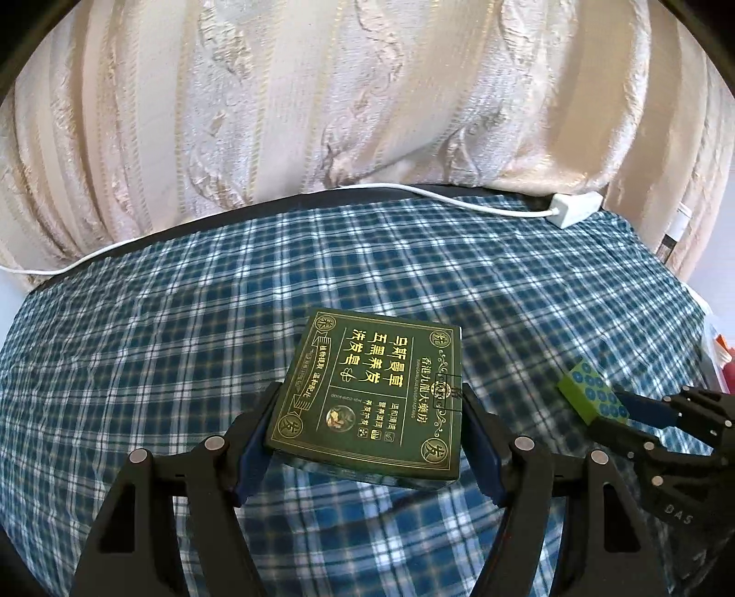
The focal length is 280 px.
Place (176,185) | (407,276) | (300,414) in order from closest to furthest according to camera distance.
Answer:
(300,414) < (407,276) < (176,185)

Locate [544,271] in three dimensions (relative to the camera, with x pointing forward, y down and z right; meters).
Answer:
(0.253, -0.042, 0.182)

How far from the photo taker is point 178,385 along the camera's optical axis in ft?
0.527

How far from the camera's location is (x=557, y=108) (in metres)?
0.287

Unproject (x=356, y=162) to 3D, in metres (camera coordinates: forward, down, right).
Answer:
(0.321, -0.188, -0.016)

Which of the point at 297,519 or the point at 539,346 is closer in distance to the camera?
the point at 297,519

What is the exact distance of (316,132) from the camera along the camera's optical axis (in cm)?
27.7

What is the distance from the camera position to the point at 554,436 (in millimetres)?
139

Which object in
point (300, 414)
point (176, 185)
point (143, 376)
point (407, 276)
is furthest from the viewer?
point (176, 185)

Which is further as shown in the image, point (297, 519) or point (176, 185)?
point (176, 185)

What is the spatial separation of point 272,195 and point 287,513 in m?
0.348

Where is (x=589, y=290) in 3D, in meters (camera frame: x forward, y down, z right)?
(0.238, -0.024, 0.238)

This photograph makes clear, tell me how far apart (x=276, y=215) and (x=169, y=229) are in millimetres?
167

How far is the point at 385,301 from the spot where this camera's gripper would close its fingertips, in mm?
99

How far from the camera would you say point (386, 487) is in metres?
0.126

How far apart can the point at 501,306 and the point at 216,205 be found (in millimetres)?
358

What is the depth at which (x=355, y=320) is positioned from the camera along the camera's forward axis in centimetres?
11.8

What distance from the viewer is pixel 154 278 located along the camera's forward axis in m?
0.239

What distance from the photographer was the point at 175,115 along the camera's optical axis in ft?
0.651

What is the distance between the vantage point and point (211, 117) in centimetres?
22.4

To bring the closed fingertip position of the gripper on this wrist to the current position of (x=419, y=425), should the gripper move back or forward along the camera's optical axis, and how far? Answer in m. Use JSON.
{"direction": "back", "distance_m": 0.043}

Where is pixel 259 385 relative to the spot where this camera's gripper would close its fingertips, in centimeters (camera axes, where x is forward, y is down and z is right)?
(3.6, 1.2, -6.9)

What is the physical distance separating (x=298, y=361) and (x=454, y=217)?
11.23 inches

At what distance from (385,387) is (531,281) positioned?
0.216 meters

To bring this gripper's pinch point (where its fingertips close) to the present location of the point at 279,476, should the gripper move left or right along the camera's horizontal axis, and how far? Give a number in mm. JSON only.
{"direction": "left", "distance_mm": 47}

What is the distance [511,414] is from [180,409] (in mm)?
213

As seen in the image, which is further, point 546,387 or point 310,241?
point 310,241
